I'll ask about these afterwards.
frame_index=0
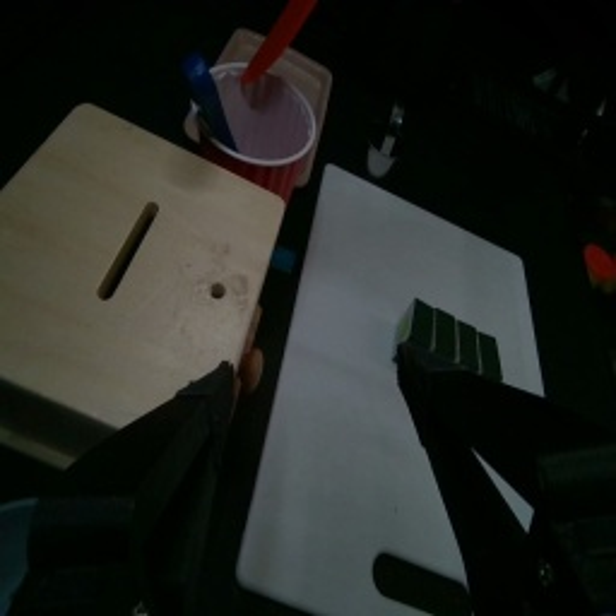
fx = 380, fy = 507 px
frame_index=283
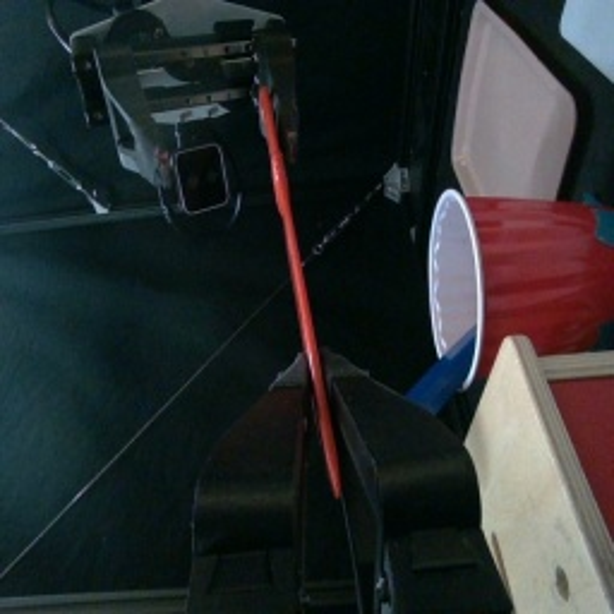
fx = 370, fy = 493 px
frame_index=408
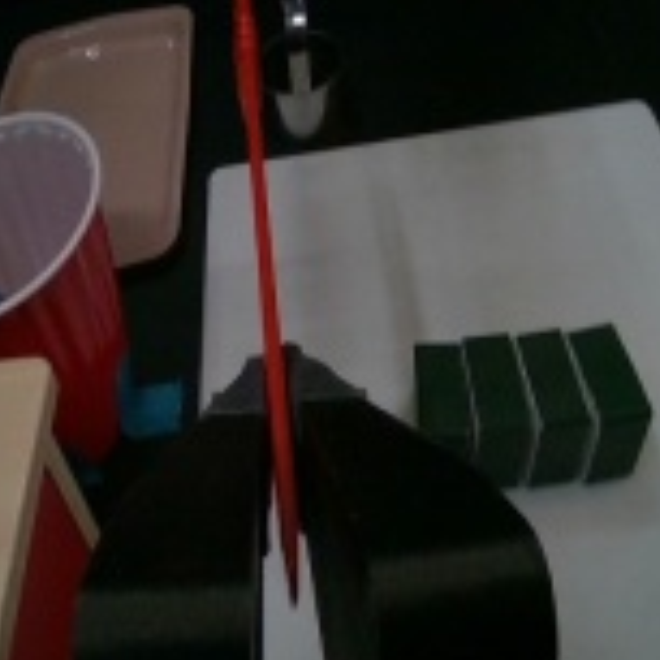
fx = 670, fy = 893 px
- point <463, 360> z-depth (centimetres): 30.6
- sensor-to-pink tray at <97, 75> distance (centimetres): 52.1
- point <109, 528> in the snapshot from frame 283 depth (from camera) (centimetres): 53.5
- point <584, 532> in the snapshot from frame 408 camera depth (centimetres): 31.1
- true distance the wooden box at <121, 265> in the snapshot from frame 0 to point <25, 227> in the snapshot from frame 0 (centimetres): 5.2
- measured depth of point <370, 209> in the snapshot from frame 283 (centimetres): 85.3
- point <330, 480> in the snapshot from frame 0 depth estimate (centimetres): 30.5
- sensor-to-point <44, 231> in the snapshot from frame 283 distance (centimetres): 91.6
